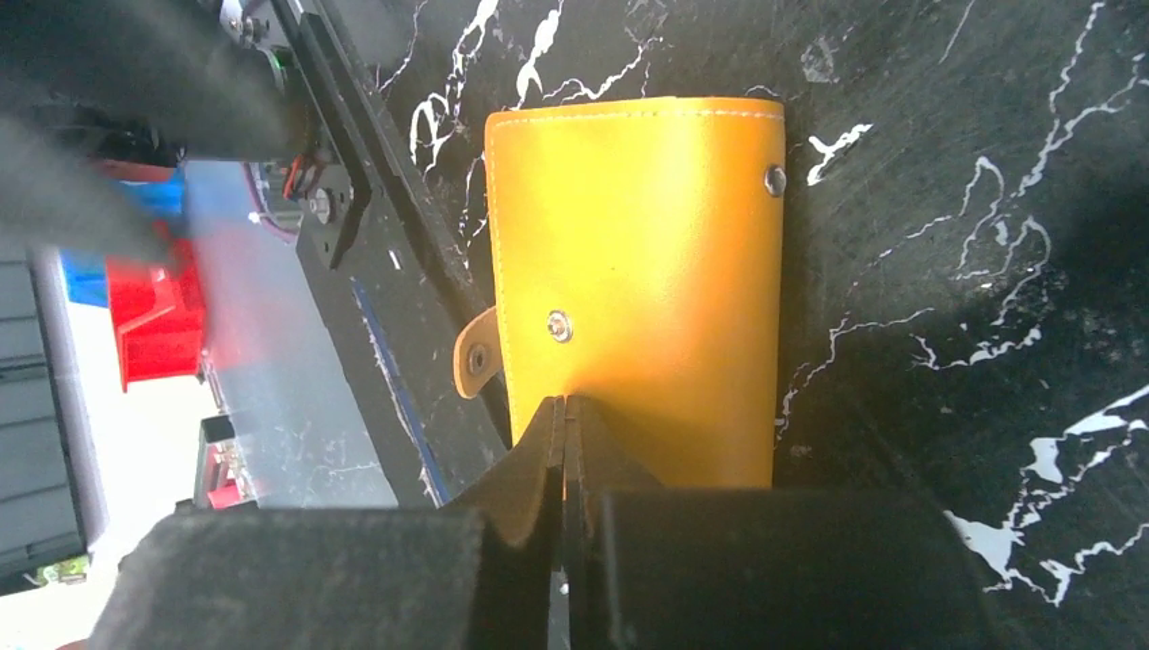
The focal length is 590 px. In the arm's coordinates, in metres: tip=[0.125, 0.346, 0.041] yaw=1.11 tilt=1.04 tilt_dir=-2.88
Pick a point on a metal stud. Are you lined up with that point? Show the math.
Metal stud: pixel (560, 331)
Going straight down, the gripper lands at: (650, 384)
Gap right in the picture: about -0.002 m
Gap up in the picture: about 0.019 m
Picture right, in the arm's axes = (cos(yaw), sin(yaw)) = (cos(1.11), sin(1.11)) = (0.445, 0.896)
Picture up, in the arm's axes = (-sin(yaw), cos(yaw)) = (-0.896, 0.445)
Move = gap right * picture right + gap up * picture up = -0.002 * (0.445, 0.896) + 0.019 * (-0.896, 0.445) = (-0.018, 0.007) m
New position = tip + move = (0.125, 0.346) + (-0.018, 0.007) = (0.107, 0.353) m
Length of the move = sqrt((-0.018)^2 + 0.007^2) = 0.019 m
Lined up (within 0.02 m)? 0.019 < 0.02, so yes
